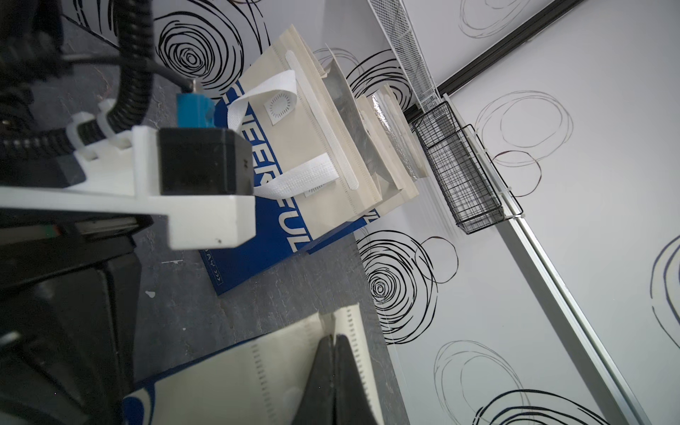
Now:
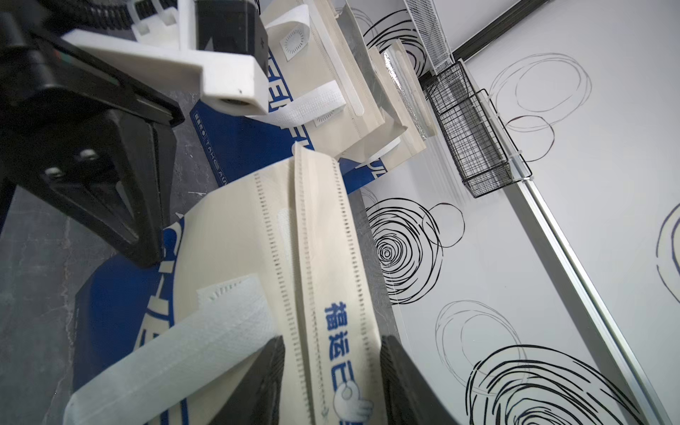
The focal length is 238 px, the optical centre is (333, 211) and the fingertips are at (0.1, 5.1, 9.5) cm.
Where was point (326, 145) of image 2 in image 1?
[317, 217]
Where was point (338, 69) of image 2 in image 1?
[329, 137]
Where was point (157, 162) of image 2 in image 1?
[114, 312]
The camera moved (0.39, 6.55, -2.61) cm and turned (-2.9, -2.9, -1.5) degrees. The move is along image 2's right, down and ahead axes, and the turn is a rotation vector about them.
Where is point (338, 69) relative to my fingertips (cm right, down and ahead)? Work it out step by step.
In image 1: (329, 137)
Lens distortion: small, but non-square pixels can throw off triangulation
Depth by eye: about 26.5 cm
Right of the camera: about 0.6 cm
Down from the camera: about -14.7 cm
Offset = (right, down, depth) - fingertips = (0.6, -14.7, 26.5) - (0.1, 5.1, 9.5) = (0.5, -19.8, 17.0) cm
Between the fingers? no
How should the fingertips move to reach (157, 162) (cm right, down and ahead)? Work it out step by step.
In image 1: (114, 312)
Lens distortion: small
With the camera's turn undone = (114, 312) rotated by (2.9, 2.9, 1.5) degrees = (137, 289)
Shift in y = 289 - 162 = 127 px
Pixels from centre = 289 - 211 = 78 px
Depth = (focal length * move down - pixels from centre * move ahead) / shift = (238 * 6.55 - 78 * (-2.61)) / 127 = (1558.9 - (-203.58)) / 127 = 1762.48 / 127 = 13.9 cm
Right of the camera: about -10.3 cm
Down from the camera: about -2.7 cm
Offset = (right, down, depth) - fingertips = (-10.3, -2.7, 13.9) - (0.1, 5.1, 9.5) = (-10.4, -7.8, 4.4) cm
Between the fingers? no
